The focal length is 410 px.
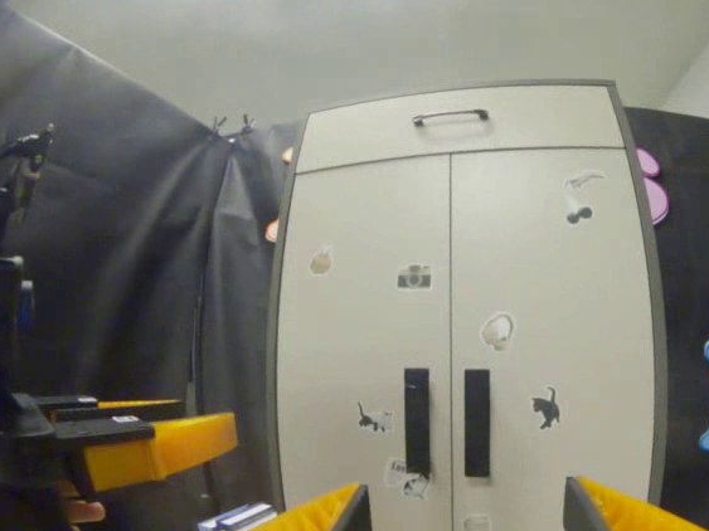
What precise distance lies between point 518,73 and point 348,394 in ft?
8.005

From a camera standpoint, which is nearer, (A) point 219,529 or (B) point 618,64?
(A) point 219,529

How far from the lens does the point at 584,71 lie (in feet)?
6.412

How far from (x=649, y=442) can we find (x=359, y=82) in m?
2.577

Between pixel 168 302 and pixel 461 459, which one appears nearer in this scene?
pixel 461 459

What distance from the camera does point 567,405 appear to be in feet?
1.295

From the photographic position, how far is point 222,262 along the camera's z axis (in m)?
1.011

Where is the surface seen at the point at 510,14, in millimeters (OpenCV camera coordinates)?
(694, -1591, 1684)

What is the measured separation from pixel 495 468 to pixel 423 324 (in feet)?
0.738

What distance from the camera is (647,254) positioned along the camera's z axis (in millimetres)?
410

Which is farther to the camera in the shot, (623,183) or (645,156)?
(645,156)

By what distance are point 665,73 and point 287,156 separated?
2.396 meters

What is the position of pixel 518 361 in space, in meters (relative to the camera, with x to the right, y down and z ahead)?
(0.191, 0.128, 0.434)

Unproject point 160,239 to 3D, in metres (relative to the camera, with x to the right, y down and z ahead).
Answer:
(-0.476, -0.084, 0.906)

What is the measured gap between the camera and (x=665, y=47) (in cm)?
153.4

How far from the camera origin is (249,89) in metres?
2.414

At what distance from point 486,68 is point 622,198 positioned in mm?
2138

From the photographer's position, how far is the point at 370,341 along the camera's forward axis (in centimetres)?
51.4

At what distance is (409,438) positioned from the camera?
44.0 centimetres

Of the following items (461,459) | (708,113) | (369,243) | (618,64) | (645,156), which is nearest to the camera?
(461,459)

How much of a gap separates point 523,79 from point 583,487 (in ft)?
2.259

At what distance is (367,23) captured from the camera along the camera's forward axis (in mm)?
1879

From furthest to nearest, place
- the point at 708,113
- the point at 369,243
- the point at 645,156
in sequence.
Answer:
the point at 708,113 > the point at 645,156 > the point at 369,243
